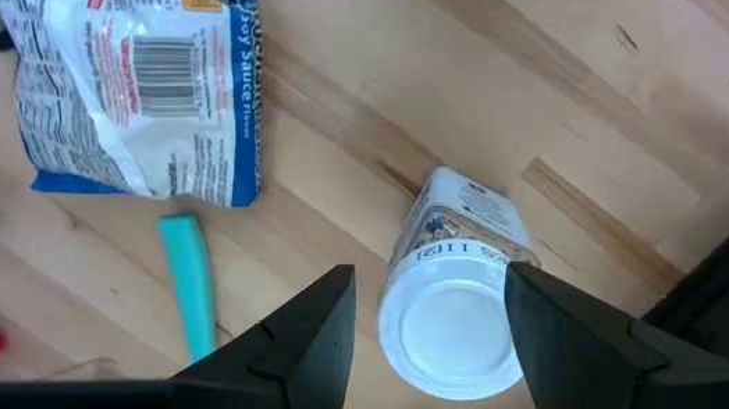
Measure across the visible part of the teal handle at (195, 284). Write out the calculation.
Actual size ≈ 2.0 cm
Edges: (173, 290), (210, 281)
Size in pixels = √((210 − 173)² + (290 − 281)²) = 38 px
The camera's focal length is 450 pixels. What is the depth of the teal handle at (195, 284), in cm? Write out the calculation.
Depth = focal length × actual size ÷ size in pixels = 450 × 2.0 ÷ 38 = 23.7 cm
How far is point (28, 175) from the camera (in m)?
0.247
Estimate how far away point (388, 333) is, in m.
0.125
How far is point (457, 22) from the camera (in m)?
0.199
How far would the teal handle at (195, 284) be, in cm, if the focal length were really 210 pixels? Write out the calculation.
Depth = focal length × actual size ÷ size in pixels = 210 × 2.0 ÷ 38 = 11.1 cm
